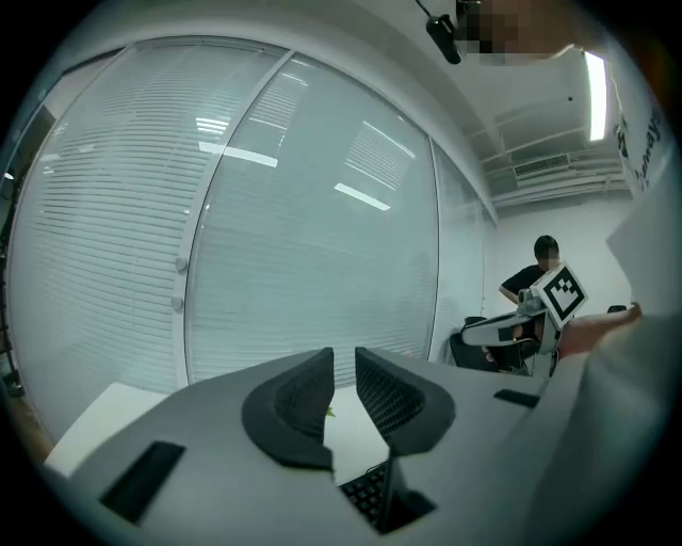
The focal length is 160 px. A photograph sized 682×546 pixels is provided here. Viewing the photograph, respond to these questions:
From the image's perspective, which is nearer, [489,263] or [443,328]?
[443,328]

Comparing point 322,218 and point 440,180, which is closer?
point 322,218

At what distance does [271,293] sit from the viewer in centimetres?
44.9

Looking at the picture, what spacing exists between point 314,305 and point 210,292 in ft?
1.027

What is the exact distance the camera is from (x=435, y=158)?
3.342 ft

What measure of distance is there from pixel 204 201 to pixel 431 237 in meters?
1.066

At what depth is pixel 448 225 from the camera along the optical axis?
1.028 metres

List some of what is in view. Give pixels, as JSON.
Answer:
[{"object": "person", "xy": [534, 276]}]

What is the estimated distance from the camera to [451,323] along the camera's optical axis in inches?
40.54

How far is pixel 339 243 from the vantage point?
1.881ft

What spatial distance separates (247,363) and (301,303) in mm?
246

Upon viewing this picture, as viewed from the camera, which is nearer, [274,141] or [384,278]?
[274,141]

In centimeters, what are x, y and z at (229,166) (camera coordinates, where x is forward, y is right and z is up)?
(39.1, -34.7, 32.0)

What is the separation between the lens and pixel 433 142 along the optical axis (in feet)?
3.481

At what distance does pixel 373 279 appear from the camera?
643 mm

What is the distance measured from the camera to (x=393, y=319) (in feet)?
2.298

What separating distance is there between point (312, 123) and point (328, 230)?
0.495 meters

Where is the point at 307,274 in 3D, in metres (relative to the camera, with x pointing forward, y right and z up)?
(0.509, -0.109, -0.016)
